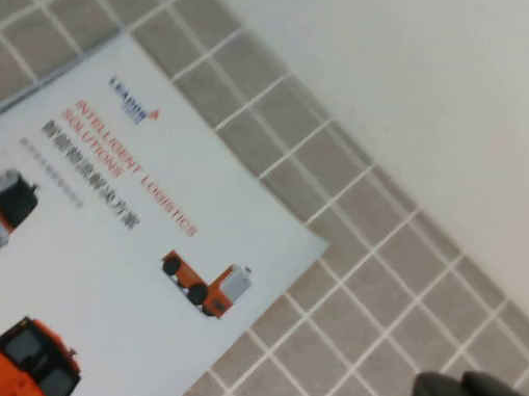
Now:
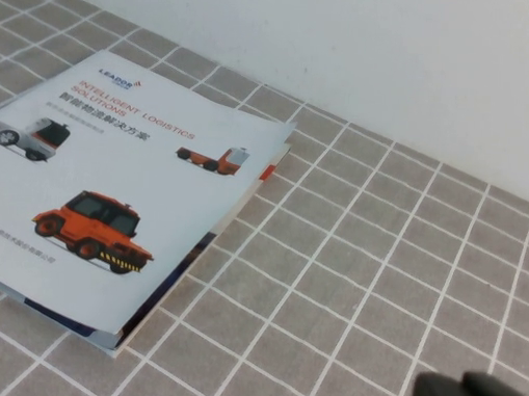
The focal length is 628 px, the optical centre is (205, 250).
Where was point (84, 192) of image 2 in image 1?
[25, 320]
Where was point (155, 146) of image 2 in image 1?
[140, 241]
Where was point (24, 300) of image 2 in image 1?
out of view
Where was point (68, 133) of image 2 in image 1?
[34, 203]
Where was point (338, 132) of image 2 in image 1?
[394, 231]
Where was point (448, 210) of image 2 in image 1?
hidden
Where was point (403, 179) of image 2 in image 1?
[448, 326]
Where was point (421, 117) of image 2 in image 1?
[504, 254]
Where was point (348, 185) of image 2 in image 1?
[374, 329]
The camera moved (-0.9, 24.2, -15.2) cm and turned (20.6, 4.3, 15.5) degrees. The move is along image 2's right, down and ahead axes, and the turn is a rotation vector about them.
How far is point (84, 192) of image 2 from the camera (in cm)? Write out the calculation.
Match in image 1: (25, 320)
Lens distortion: small
Corrected for the turn = (25, 320) rotated by (-20.6, -4.3, -15.5) degrees = (9, 635)
Parallax in y = 635 - 192 = 443 px
Pixels from centre = 635 - 250 = 385 px
Depth = (focal length * move down - pixels from centre * move ahead) / parallax = (628 * 24.2 - 385 * (-15.2)) / 443 = (15197.6 - (-5852)) / 443 = 21049.6 / 443 = 47.5 cm
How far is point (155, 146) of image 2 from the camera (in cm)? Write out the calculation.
Match in image 1: (140, 241)
Lens distortion: small
Corrected for the turn = (140, 241) rotated by (-20.6, -4.3, -15.5) degrees = (118, 501)
Parallax in y = 501 - 146 = 355 px
Pixels from centre = 501 - 250 = 251 px
Depth = (focal length * move down - pixels from centre * move ahead) / parallax = (628 * 24.2 - 251 * (-15.2)) / 355 = (15197.6 - (-3815.2)) / 355 = 19012.8 / 355 = 53.6 cm
